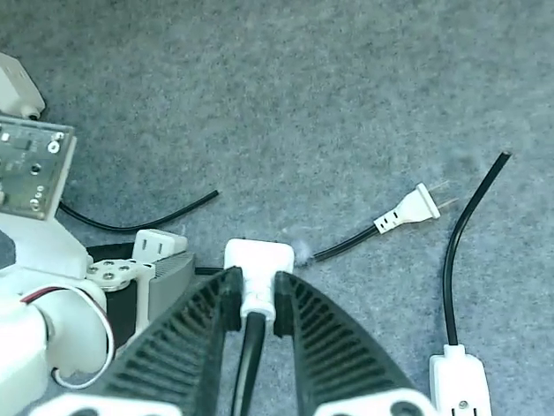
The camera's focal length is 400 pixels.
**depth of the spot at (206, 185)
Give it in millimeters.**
About 279 mm.

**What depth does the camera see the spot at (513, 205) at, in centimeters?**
About 24.2 cm.

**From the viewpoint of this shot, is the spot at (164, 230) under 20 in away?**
Yes.

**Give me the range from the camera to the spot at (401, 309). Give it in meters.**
About 0.249 m.

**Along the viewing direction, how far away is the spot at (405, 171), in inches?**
About 10.0 in.

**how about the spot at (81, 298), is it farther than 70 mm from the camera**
Yes.

